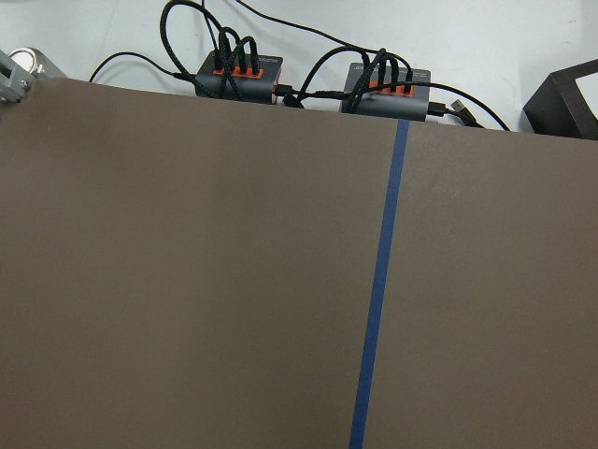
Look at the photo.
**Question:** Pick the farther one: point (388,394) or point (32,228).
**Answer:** point (32,228)

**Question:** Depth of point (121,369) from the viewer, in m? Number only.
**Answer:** 0.362

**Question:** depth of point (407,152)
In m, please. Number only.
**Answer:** 0.387

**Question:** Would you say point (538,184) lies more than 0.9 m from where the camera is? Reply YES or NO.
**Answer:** NO

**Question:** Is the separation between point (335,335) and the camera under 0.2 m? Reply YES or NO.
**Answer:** NO

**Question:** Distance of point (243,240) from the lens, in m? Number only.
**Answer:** 0.381

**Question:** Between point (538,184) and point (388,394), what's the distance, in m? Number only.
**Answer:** 0.218

